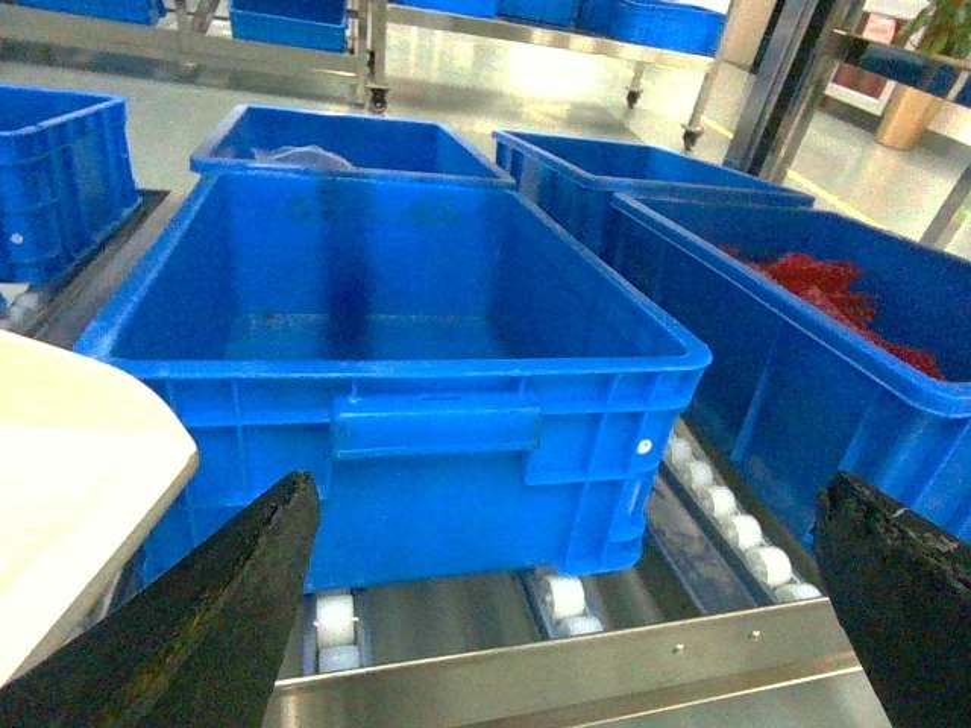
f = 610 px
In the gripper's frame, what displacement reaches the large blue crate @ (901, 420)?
right 24.6 centimeters, down 14.9 centimeters, forward 24.8 centimeters
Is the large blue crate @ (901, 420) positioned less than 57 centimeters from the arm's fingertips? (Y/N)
Y
